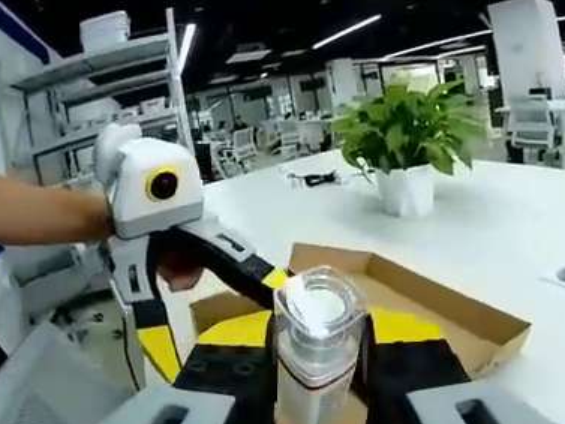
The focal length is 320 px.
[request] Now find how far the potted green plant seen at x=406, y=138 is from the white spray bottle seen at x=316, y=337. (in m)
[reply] About 0.615 m, straight-line.
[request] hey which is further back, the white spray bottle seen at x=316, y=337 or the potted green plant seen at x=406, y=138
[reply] The potted green plant is further.
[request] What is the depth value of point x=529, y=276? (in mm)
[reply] Point x=529, y=276 sits about 382 mm away.
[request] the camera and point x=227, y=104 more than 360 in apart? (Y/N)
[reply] N.
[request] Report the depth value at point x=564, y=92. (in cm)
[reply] About 347.7 cm from the camera.
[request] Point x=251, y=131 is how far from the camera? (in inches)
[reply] I'd say 230.2 in.
